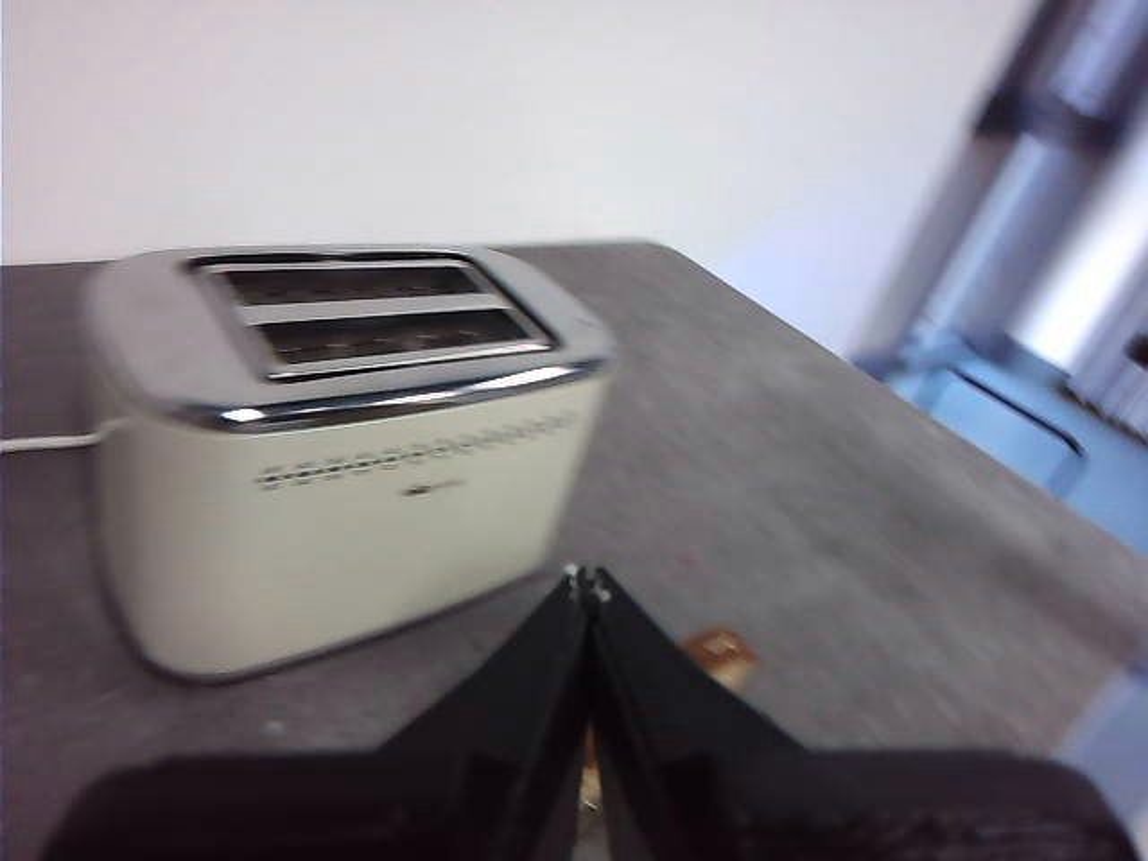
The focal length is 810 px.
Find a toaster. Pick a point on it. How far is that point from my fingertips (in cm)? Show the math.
Where the fingertips would meet: pixel (587, 595), depth: about 13.3 cm
Toaster: pixel (345, 429), depth: about 35.2 cm
Ahead = object depth - fingertip depth = 35.2 - 13.3 = 21.9 cm
Right of the fingertips: about -10.4 cm
Down from the fingertips: about -2.8 cm
Total distance = sqrt(ahead^2 + right^2 + down^2) = sqrt(21.9^2 + (-10.4)^2 + (-2.8)^2) = 24.4 cm
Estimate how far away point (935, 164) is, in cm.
157.0
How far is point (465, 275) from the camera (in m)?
0.490
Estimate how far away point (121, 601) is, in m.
0.420
